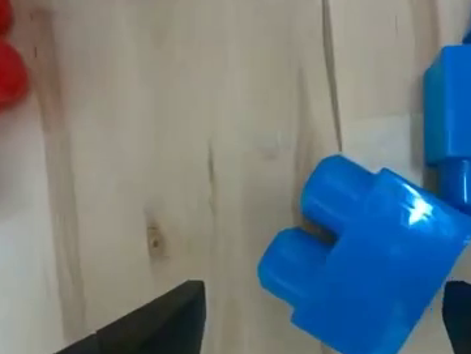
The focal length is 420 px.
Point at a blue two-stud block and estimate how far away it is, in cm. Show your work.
Position in the image: (369, 264)
Endpoints: (313, 336), (406, 180)
Size in the image = √((406 − 313)² + (336 − 180)²) = 182 px
Actual size ≈ 6.3 cm
Distance from the camera = focal length × actual size ÷ size in the image = 420 × 6.3 ÷ 182 = 14.5 cm
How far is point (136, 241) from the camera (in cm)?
18.6
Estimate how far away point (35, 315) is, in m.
0.191
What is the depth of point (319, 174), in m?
0.156
